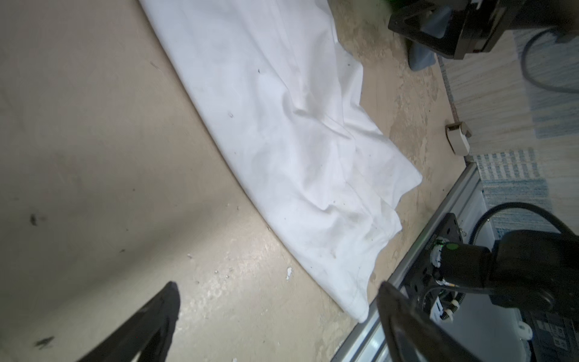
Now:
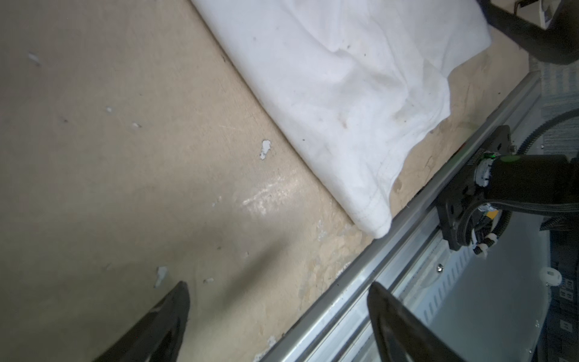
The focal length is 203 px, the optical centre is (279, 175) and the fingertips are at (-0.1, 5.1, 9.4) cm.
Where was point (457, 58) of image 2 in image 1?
[402, 191]
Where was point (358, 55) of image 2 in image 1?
[340, 205]
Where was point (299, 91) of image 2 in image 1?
[308, 241]
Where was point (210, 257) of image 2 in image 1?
[259, 348]
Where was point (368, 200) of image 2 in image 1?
[352, 299]
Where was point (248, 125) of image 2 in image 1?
[279, 261]
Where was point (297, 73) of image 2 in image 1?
[307, 230]
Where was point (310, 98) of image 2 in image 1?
[314, 243]
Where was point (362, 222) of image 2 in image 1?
[349, 313]
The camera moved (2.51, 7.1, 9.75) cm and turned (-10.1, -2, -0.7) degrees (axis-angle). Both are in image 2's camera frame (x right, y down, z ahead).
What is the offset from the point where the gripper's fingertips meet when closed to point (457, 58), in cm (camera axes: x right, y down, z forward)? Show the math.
Match in image 1: (402, 191)
Lens distortion: small, but non-square pixels can throw off triangulation
Depth by eye ≈ 17.8 cm
Right of the camera ≈ 15.8 cm
Down from the camera ≈ -9.6 cm
Offset = (right, down, depth) - fingertips = (15.8, -9.6, 17.8) - (-0.1, 5.1, 9.4) = (15.9, -14.7, 8.4) cm
Would closing now pinch that exact spot? no
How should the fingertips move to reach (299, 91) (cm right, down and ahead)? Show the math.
Match in image 1: (308, 241)
Lens distortion: small, but non-square pixels can throw off triangulation
Depth by eye ≈ 11.7 cm
Right of the camera ≈ 1.2 cm
Down from the camera ≈ -4.5 cm
Offset = (right, down, depth) - fingertips = (1.2, -4.5, 11.7) - (-0.1, 5.1, 9.4) = (1.3, -9.6, 2.3) cm
Would closing now pinch that exact spot? no
